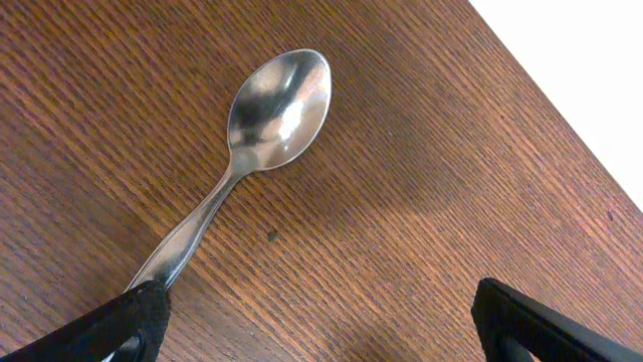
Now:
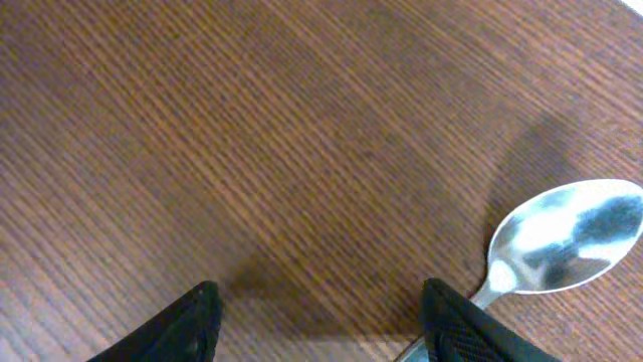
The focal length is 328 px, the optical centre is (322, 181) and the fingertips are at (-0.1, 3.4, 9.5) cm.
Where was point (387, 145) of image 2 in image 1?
[213, 62]
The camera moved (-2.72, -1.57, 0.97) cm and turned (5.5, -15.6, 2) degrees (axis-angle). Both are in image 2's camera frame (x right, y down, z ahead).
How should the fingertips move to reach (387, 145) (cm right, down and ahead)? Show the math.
Match in image 1: (213, 62)
Lens distortion: small
With the camera's turn undone = (213, 62) rotated by (-5.5, 15.6, -2) degrees = (305, 104)
Shift in x = 305 − 387 = -82 px
Pixels from centre = 305 − 322 = -17 px
Depth = (focal length × move right − pixels from centre × move ahead) / shift = (328 × (-2.72) − (-17) × 0.97) / (-82) = (-892.16 − (-16.49)) / (-82) = -875.67 / (-82) = 10.7 cm
Right of the camera = (x − centre x) × depth / focal length = (387 − 322) × 10.7 / 328 = 2.1 cm
Down from the camera = (y − centre y) × depth / focal length = (145 − 181) × 10.7 / 328 = -1.2 cm
Offset = (right, down, depth) − fingertips = (2.1, -1.2, 10.7) − (-0.1, 3.4, 9.5) = (2.2, -4.6, 1.2) cm
Between the fingers? no
